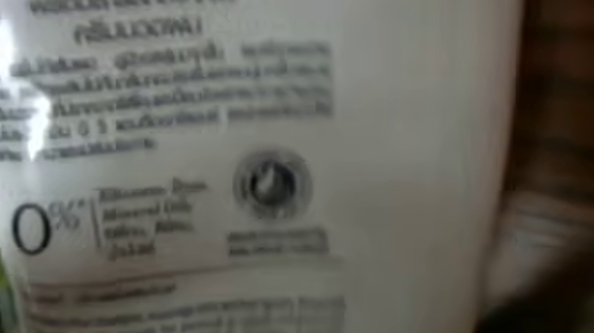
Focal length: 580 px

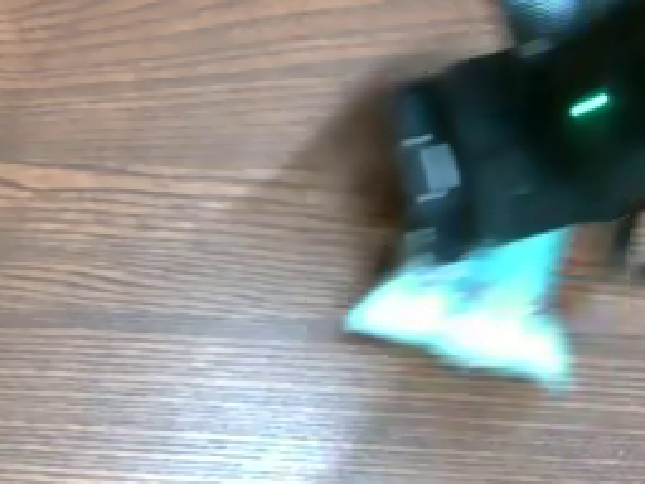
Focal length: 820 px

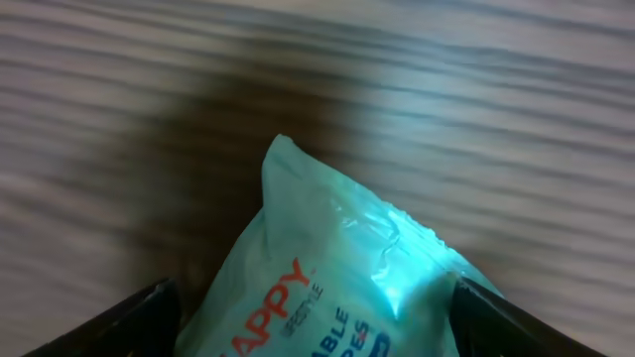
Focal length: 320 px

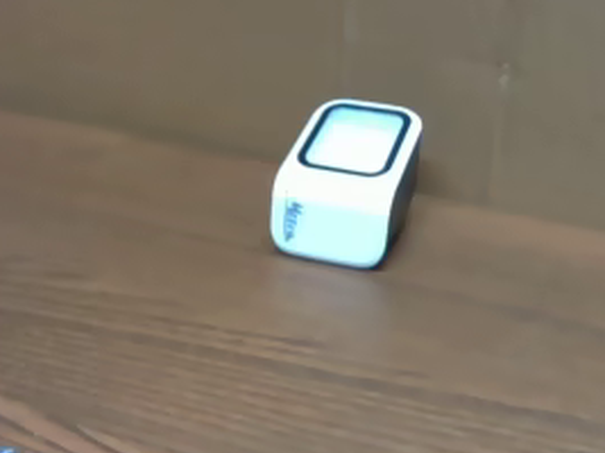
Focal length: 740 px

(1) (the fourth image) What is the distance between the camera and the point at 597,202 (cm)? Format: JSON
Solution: {"result_cm": 59.7}
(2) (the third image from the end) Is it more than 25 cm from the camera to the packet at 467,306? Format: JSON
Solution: {"result": true}
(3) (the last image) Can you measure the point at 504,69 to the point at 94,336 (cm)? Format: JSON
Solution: {"result_cm": 37.8}
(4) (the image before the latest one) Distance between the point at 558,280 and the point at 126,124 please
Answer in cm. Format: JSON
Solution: {"result_cm": 13.8}
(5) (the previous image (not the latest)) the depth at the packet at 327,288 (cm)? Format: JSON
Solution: {"result_cm": 7.6}
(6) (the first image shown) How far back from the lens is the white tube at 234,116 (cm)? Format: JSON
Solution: {"result_cm": 5.7}
